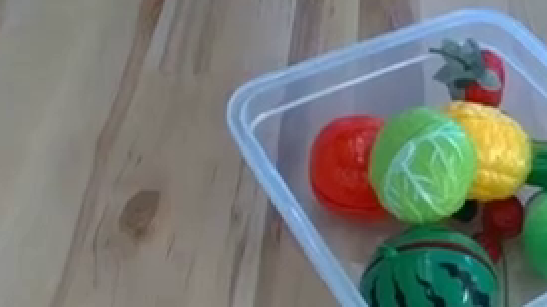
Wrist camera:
If I'm looking through this camera, how far away is the spot at pixel (x=356, y=57)? (Unit: meters) Format: JSON
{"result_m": 0.356}

what depth is the spot at pixel (x=19, y=3) at
(Unit: meters) Format: JSON
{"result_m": 0.516}

Tell me the distance between the spot at pixel (x=527, y=101) and the spot at pixel (x=19, y=3). (Unit: meters) Format: JSON
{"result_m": 0.362}

Say the depth of the spot at pixel (x=527, y=101). (Unit: meters) Format: JSON
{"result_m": 0.372}

Please tell me the depth of the spot at pixel (x=79, y=33) as seen from the camera. (Unit: meters) Format: JSON
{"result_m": 0.492}

Please determine how far apart the spot at pixel (x=79, y=33) and the spot at pixel (x=330, y=217) are. (Unit: meters) Format: JSON
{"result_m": 0.236}

Say the depth of the spot at pixel (x=330, y=217). (Unit: meters) Format: JSON
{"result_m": 0.363}

Work out how far the spot at pixel (x=21, y=267) is from the spot at pixel (x=356, y=57). (Unit: meters) Format: JSON
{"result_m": 0.206}

